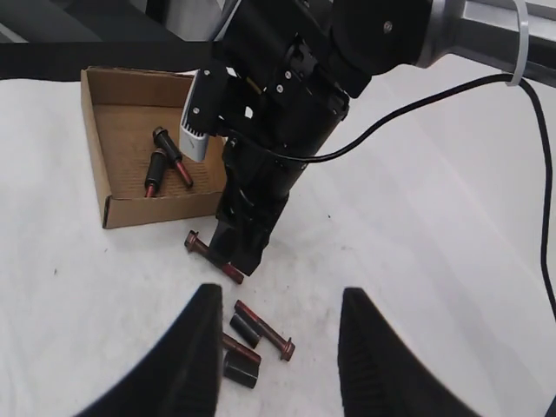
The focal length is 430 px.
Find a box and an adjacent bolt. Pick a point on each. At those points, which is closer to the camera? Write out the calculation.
Box: at (124, 102), depth ≈ 48.8 cm
Adjacent bolt: at (284, 345), depth ≈ 36.9 cm
Depths: 36.9 < 48.8
Closer: adjacent bolt
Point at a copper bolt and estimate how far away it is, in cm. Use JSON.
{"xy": [230, 343], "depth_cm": 34.7}
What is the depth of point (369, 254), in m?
0.490
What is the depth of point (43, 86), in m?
0.464
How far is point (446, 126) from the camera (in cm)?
66.2
